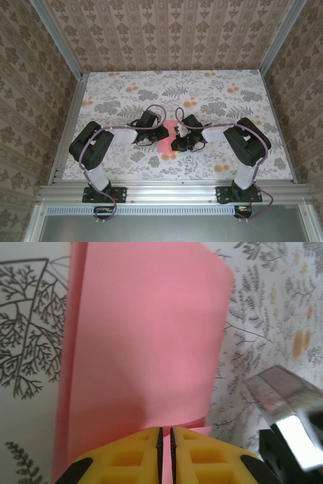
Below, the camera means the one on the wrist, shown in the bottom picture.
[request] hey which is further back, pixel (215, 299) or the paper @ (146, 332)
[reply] pixel (215, 299)
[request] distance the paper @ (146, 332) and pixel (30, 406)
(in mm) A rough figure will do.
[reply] 57 millimetres
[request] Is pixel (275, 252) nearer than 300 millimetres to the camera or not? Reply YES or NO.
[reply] YES
